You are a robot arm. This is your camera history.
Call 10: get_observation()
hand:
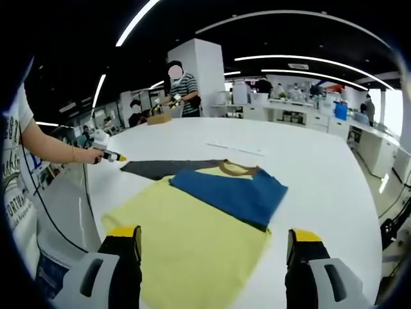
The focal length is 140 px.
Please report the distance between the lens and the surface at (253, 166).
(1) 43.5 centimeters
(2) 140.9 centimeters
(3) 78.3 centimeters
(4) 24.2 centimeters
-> 1
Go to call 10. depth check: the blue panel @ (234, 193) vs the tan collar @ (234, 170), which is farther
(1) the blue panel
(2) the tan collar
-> 2
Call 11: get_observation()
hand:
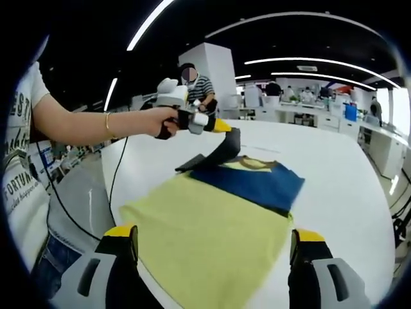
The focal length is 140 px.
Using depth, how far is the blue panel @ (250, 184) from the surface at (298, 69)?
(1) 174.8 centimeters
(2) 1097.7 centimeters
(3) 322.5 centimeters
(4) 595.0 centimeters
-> 4
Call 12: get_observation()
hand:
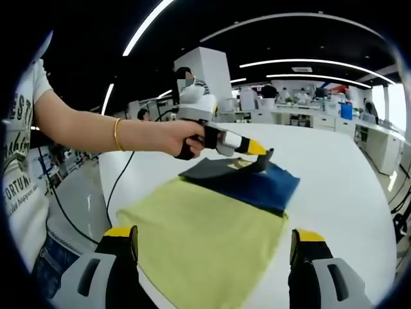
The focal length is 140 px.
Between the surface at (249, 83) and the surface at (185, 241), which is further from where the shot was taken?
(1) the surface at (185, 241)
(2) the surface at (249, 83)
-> 2
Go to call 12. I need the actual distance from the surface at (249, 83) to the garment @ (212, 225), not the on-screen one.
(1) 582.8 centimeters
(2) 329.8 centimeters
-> 1
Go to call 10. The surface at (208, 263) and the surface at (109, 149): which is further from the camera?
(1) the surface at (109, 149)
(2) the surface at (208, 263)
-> 1
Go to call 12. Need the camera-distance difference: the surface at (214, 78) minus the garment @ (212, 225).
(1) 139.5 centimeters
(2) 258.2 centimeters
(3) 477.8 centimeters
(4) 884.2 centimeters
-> 2
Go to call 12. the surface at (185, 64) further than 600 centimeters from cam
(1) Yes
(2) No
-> 2
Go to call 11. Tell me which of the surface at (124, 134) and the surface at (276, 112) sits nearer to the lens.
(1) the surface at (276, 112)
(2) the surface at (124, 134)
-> 2
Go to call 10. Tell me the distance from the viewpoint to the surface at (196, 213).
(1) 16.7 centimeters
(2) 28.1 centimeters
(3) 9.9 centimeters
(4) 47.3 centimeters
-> 2
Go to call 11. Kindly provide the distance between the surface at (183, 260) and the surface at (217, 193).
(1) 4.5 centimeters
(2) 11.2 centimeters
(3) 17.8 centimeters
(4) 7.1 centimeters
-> 3
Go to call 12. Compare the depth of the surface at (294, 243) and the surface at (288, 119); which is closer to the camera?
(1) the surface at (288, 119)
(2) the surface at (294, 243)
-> 2
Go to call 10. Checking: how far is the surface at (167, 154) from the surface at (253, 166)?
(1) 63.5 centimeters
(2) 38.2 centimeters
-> 2
